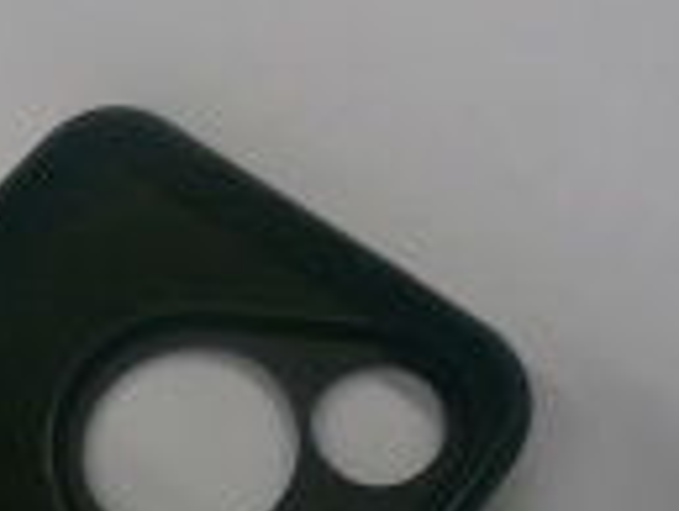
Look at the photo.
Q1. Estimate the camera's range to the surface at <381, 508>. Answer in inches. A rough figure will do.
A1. From where the picture was taken, the surface at <381, 508> is about 6 in away.

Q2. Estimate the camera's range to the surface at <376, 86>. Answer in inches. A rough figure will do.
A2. From where the picture was taken, the surface at <376, 86> is about 7 in away.

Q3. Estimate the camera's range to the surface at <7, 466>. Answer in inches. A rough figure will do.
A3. From where the picture was taken, the surface at <7, 466> is about 6 in away.

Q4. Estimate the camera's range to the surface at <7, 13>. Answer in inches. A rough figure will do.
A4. From where the picture was taken, the surface at <7, 13> is about 7 in away.

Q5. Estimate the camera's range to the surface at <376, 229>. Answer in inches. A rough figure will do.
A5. From where the picture was taken, the surface at <376, 229> is about 7 in away.

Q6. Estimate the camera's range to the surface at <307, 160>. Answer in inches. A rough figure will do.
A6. From where the picture was taken, the surface at <307, 160> is about 7 in away.

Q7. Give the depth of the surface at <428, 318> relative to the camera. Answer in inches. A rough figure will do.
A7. The surface at <428, 318> sits 6 in from the camera.

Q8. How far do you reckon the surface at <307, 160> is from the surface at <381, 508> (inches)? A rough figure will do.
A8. A straight line from the surface at <307, 160> to the surface at <381, 508> would be 2 in long.

